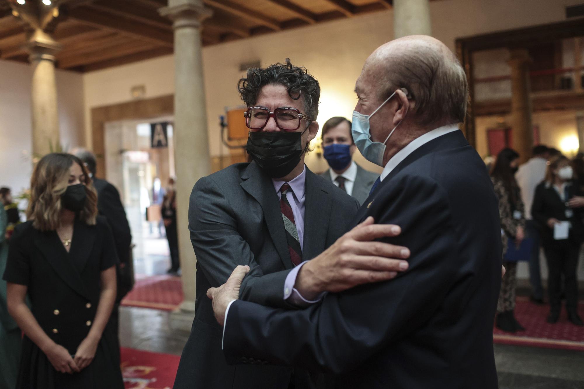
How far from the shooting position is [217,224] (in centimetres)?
145

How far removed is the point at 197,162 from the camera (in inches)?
217

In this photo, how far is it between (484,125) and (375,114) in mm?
9210

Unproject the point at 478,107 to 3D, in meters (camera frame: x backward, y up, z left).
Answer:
(-9.59, 1.68, -3.61)

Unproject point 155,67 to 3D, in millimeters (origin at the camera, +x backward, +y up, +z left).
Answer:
(-10016, 2563, 2749)

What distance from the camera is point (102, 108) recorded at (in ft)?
35.7

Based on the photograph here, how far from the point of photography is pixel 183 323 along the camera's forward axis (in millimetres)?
5754

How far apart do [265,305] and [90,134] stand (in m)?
11.1

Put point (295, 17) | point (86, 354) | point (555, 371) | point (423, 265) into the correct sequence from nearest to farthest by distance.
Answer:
point (423, 265) < point (86, 354) < point (555, 371) < point (295, 17)

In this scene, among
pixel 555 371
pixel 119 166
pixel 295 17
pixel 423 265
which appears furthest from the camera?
pixel 119 166

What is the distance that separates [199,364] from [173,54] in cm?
920

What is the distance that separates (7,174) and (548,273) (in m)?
9.67

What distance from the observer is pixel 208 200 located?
149 centimetres

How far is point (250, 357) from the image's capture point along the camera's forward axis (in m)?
1.16

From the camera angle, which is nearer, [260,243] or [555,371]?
[260,243]

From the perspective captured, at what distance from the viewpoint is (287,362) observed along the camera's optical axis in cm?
109

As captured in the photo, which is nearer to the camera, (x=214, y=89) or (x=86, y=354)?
(x=86, y=354)

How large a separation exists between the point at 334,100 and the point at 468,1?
2440 millimetres

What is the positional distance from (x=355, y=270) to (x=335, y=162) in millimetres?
2706

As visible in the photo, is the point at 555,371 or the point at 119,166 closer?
the point at 555,371

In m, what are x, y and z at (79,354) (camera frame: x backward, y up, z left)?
(-2.25, -0.72, 0.96)

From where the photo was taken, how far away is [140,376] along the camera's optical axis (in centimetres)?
426

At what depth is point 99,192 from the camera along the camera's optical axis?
3.98 metres
